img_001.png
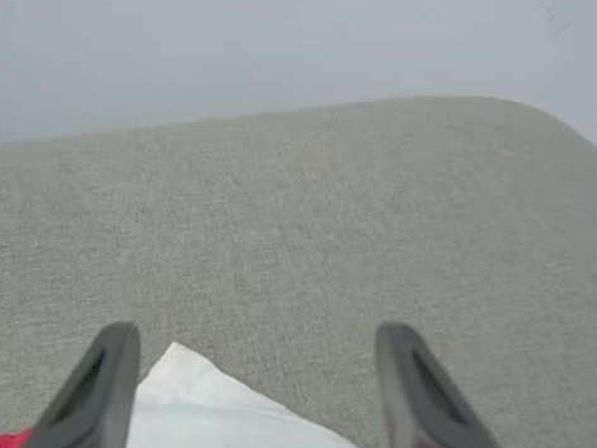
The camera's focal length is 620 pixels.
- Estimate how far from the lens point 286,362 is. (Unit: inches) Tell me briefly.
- The z-distance from the camera to point 286,362 is 9.8 in.
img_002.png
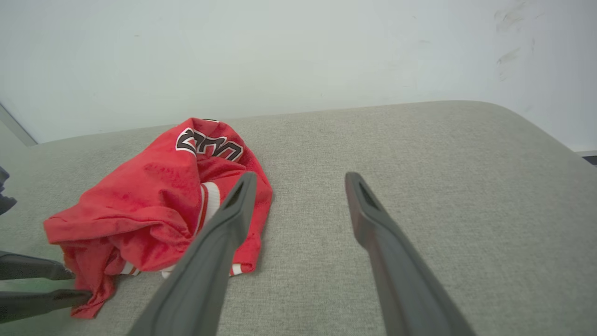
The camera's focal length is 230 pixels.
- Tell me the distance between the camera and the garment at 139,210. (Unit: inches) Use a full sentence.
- Measured from the camera, the garment at 139,210 is 6.3 in away.
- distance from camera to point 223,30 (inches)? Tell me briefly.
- Point 223,30 lies at roughly 19.6 in from the camera.
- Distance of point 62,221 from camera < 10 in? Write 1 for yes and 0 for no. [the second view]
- 1
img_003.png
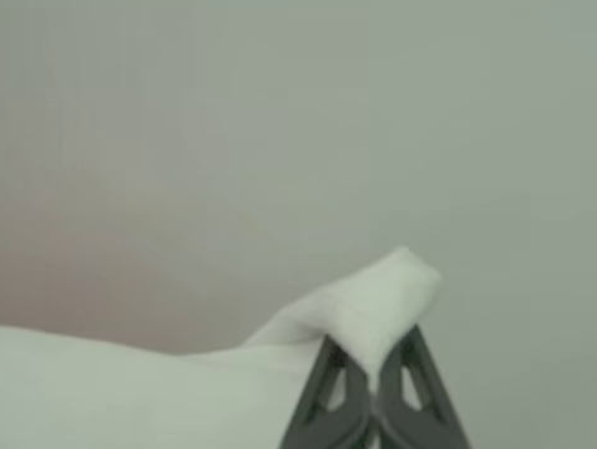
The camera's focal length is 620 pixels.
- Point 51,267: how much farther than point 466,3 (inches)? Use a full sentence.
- The depth gap between point 466,3 and the farther point 51,267 is 2.4 in.
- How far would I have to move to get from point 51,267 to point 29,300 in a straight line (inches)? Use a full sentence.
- The actual distance between point 51,267 and point 29,300 is close to 0.8 in.
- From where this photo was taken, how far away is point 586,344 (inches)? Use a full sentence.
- In this image, the depth of point 586,344 is roughly 10.1 in.
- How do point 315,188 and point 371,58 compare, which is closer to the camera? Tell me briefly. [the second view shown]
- Depth-wise, of point 315,188 and point 371,58, the nearer is point 315,188.
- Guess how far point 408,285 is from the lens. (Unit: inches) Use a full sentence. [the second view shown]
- Relative to the camera, point 408,285 sits at a depth of 2.4 in.
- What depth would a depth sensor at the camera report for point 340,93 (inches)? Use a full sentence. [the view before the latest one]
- Seen from the camera, point 340,93 lies at a depth of 22.5 in.
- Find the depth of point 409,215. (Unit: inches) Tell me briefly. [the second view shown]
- Point 409,215 is at a depth of 8.6 in.
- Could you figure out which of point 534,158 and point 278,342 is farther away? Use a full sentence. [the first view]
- Checking point 534,158 against point 278,342, the farther from the camera turns out to be point 534,158.
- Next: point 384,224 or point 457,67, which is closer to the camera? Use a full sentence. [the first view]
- Of point 384,224 and point 457,67, nearest the camera position is point 384,224.
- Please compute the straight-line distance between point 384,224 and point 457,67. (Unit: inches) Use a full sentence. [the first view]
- A string stretched from point 384,224 to point 457,67 would measure 13.8 in.
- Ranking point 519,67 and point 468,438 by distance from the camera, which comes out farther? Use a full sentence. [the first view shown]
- Between point 519,67 and point 468,438, the greater distance from the camera belongs to point 519,67.
